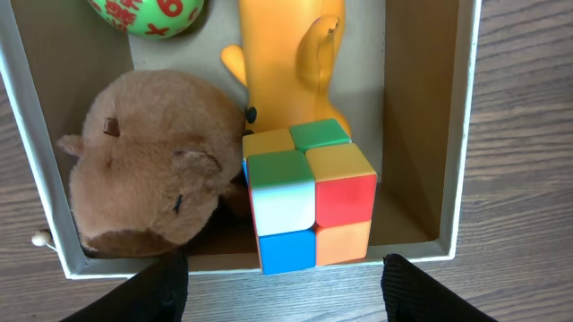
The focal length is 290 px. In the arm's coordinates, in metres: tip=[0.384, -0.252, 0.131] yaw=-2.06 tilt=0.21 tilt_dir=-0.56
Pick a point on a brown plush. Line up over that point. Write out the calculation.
Brown plush: pixel (156, 169)
Going straight down, the gripper lands at: (284, 231)
Error right in the picture ≈ -0.056 m
Error up in the picture ≈ 0.021 m
Picture right, in the arm's axes = (cos(yaw), sin(yaw)) = (cos(-2.06), sin(-2.06)) = (-0.470, -0.883)
Picture up, in the arm's axes = (-sin(yaw), cos(yaw)) = (0.883, -0.470)
Move = error right * picture right + error up * picture up = -0.056 * (-0.470, -0.883) + 0.021 * (0.883, -0.470) = (0.045, 0.040) m
Target = tip + move = (0.384, -0.252) + (0.045, 0.040) = (0.429, -0.212) m
Length of the move = sqrt(0.045^2 + 0.040^2) = 0.060 m
Already lined up (within 0.02 m)? 0.060 >= 0.02, so no
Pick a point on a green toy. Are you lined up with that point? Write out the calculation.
Green toy: pixel (154, 19)
Going straight down, the gripper lands at: (284, 231)
Error right in the picture ≈ -0.070 m
Error up in the picture ≈ 0.092 m
Picture right, in the arm's axes = (cos(yaw), sin(yaw)) = (cos(-2.06), sin(-2.06)) = (-0.470, -0.883)
Picture up, in the arm's axes = (-sin(yaw), cos(yaw)) = (0.883, -0.470)
Move = error right * picture right + error up * picture up = -0.070 * (-0.470, -0.883) + 0.092 * (0.883, -0.470) = (0.114, 0.019) m
Target = tip + move = (0.384, -0.252) + (0.114, 0.019) = (0.498, -0.233) m
Length of the move = sqrt(0.114^2 + 0.019^2) = 0.116 m
Lined up (within 0.02 m)? 0.116 >= 0.02, so no
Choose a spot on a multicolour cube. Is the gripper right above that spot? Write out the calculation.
Multicolour cube: pixel (309, 171)
Going straight down, the gripper lands at: (284, 231)
Error right in the picture ≈ 0.009 m
Error up in the picture ≈ 0.025 m
Picture right, in the arm's axes = (cos(yaw), sin(yaw)) = (cos(-2.06), sin(-2.06)) = (-0.470, -0.883)
Picture up, in the arm's axes = (-sin(yaw), cos(yaw)) = (0.883, -0.470)
Move = error right * picture right + error up * picture up = 0.009 * (-0.470, -0.883) + 0.025 * (0.883, -0.470) = (0.018, -0.020) m
Target = tip + move = (0.384, -0.252) + (0.018, -0.020) = (0.402, -0.272) m
Length of the move = sqrt(0.018^2 + (-0.020)^2) = 0.027 m
Lined up (within 0.02 m)? 0.027 >= 0.02, so no
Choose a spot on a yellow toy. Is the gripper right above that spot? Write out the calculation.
Yellow toy: pixel (291, 28)
Going straight down, the gripper lands at: (284, 231)
Error right in the picture ≈ 0.003 m
Error up in the picture ≈ 0.086 m
Picture right, in the arm's axes = (cos(yaw), sin(yaw)) = (cos(-2.06), sin(-2.06)) = (-0.470, -0.883)
Picture up, in the arm's axes = (-sin(yaw), cos(yaw)) = (0.883, -0.470)
Move = error right * picture right + error up * picture up = 0.003 * (-0.470, -0.883) + 0.086 * (0.883, -0.470) = (0.075, -0.043) m
Target = tip + move = (0.384, -0.252) + (0.075, -0.043) = (0.459, -0.295) m
Length of the move = sqrt(0.075^2 + (-0.043)^2) = 0.086 m
Lined up (within 0.02 m)? 0.086 >= 0.02, so no
